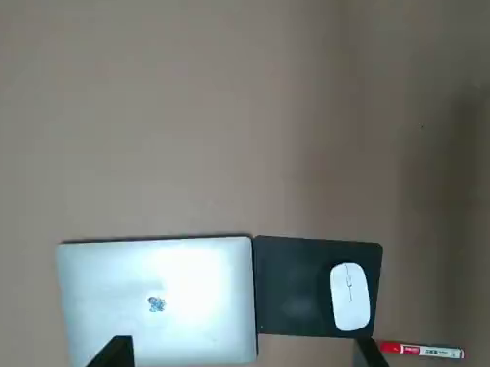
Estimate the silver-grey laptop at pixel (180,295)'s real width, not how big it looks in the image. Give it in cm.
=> 21.0
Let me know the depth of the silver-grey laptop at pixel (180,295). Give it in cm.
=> 59.0
